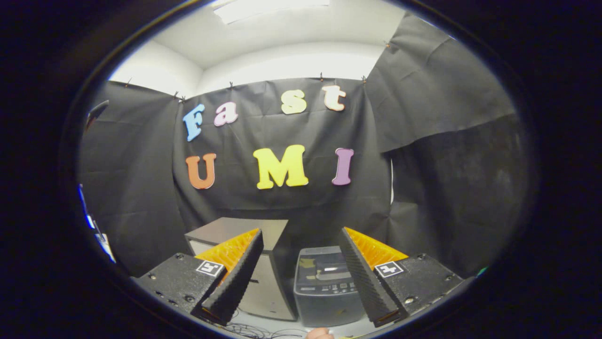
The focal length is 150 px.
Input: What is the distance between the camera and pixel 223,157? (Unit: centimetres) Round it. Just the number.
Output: 61
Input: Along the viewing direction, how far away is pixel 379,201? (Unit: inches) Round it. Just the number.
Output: 24
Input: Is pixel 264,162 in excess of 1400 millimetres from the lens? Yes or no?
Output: no
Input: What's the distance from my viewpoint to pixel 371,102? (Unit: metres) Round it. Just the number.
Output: 0.64
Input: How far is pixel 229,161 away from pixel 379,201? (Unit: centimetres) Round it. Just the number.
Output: 69
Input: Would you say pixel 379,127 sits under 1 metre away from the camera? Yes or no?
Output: yes
